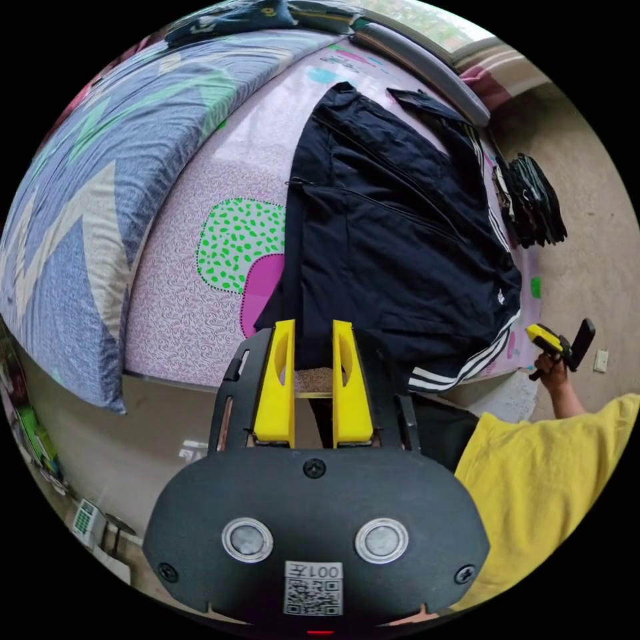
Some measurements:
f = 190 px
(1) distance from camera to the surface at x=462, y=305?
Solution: Approx. 34.2 centimeters.
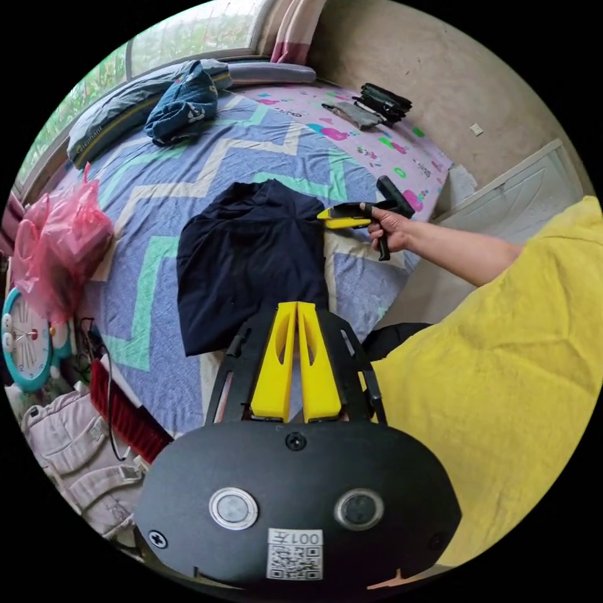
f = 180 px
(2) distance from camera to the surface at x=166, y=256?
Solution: Approx. 30.3 centimeters.
